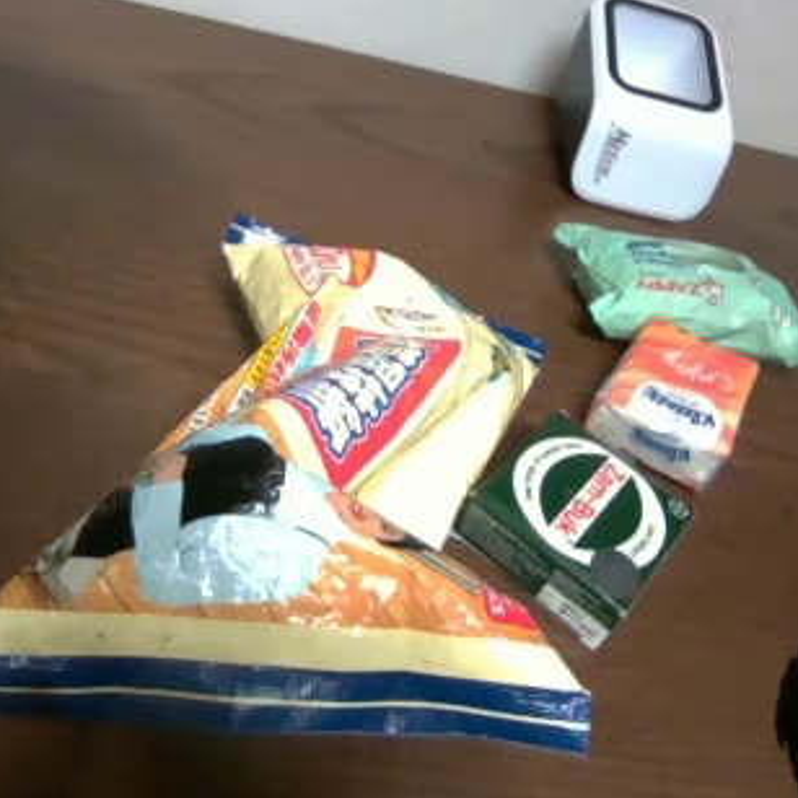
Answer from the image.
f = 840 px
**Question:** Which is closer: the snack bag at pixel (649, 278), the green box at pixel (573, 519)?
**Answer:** the green box

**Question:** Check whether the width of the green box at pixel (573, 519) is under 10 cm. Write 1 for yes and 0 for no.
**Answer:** 1

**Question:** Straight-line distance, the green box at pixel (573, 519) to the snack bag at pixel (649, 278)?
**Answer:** 6.1 in

